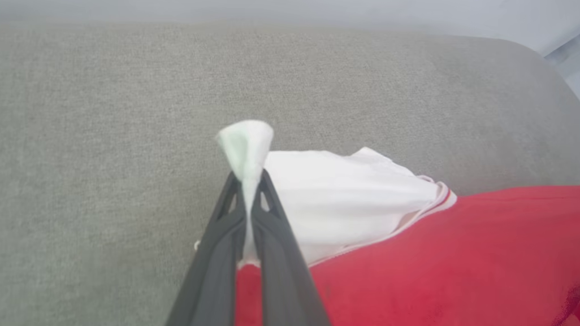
> depth from camera for the point at column 76, row 31
(in meters) Just the number.
0.251
> Judge whether the point at column 354, row 137 lies more than 0.1 m away from the camera.
Yes.
> I need to know if the point at column 511, row 225 is closer than 0.4 m to the camera.
Yes.
> From the camera, how far is the point at column 284, row 92, in meters? Just the number.
0.288
> Identify whichever of the point at column 397, row 245 and the point at column 349, row 47 lies farther from the camera.
point at column 349, row 47
> For this image, determine the depth of the point at column 230, row 43. (in meters) Just the number.
0.301
